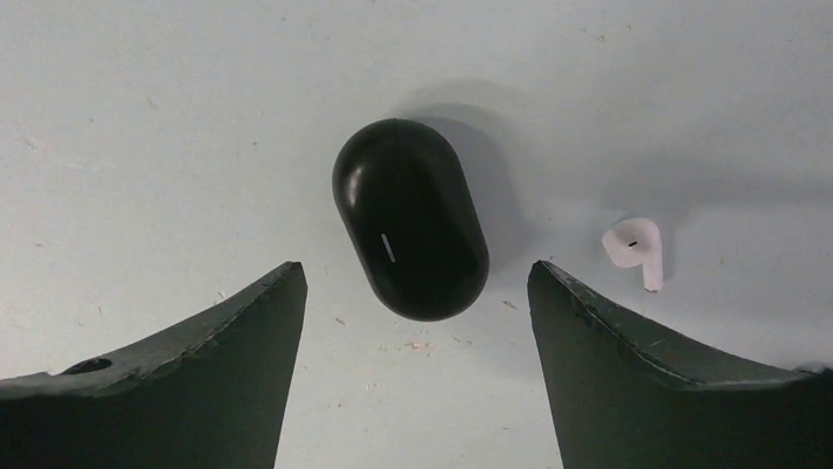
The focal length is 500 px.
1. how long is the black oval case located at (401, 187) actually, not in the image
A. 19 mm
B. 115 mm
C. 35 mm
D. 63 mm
D
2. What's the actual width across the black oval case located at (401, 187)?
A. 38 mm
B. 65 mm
A
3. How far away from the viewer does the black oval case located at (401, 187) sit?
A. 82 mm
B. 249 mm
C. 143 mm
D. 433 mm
C
